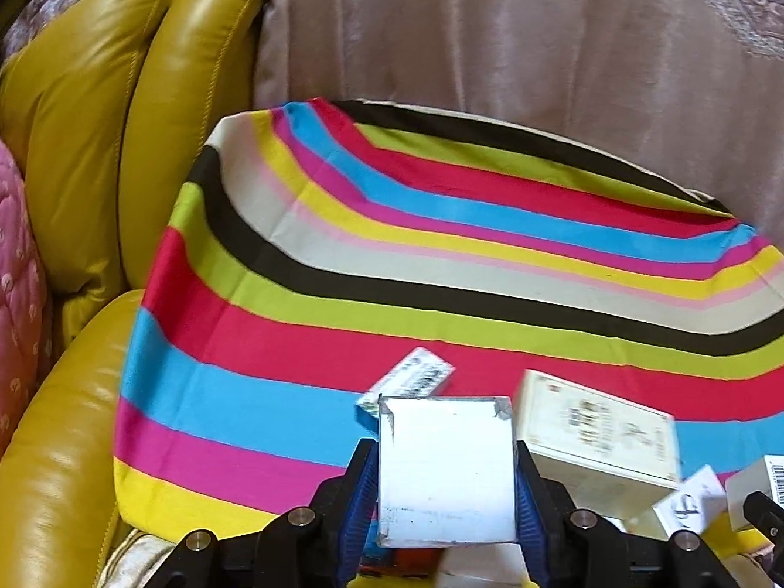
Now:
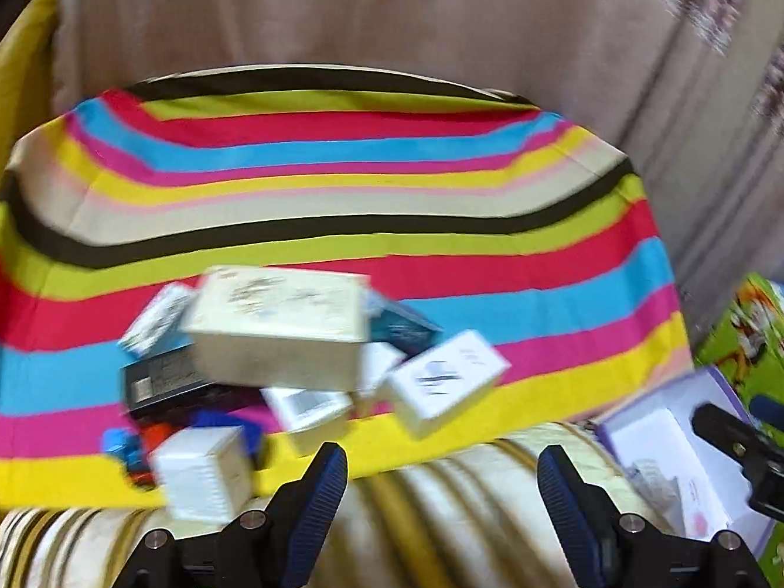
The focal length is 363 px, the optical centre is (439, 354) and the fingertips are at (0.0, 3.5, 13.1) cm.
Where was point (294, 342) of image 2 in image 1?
[629, 482]
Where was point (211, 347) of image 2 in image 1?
[547, 469]
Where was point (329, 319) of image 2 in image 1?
[655, 462]
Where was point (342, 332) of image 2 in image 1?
[667, 478]
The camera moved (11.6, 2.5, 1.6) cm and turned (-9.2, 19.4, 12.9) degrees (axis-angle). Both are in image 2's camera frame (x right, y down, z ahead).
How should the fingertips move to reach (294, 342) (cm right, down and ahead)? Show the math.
In image 1: (629, 482)
Lens distortion: too large to triangulate
Estimated depth ≈ 16.8 cm
Right of the camera ≈ -7.1 cm
Down from the camera ≈ -0.6 cm
From the fingertips = (right, down, depth) - fingertips = (-7.1, -0.6, 16.8) - (0.0, 3.5, 13.1) = (-7.1, -4.1, 3.7) cm
Between the fingers? no
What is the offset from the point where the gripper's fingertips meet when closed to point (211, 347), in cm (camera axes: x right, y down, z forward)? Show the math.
In image 1: (547, 469)
Lens distortion: too large to triangulate
Estimated depth ≈ 16.3 cm
Right of the camera ≈ -11.9 cm
Down from the camera ≈ -0.3 cm
From the fingertips = (right, down, depth) - fingertips = (-11.9, -0.3, 16.3) - (0.0, 3.5, 13.1) = (-11.9, -3.8, 3.2) cm
Between the fingers? no
